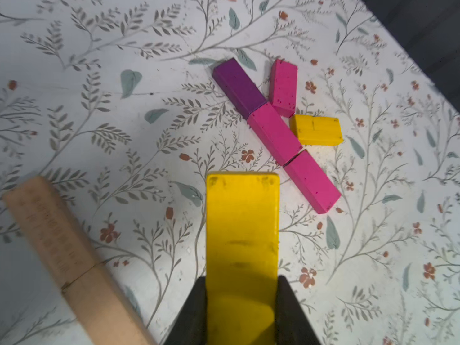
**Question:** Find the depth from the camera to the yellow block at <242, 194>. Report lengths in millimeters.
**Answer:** 79 millimeters

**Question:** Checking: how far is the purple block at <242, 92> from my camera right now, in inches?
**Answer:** 8.5 inches

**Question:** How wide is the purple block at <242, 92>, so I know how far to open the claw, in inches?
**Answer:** 1.2 inches

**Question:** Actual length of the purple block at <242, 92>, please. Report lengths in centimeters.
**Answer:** 5.7 centimeters

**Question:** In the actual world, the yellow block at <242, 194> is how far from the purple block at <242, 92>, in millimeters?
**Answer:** 159 millimeters

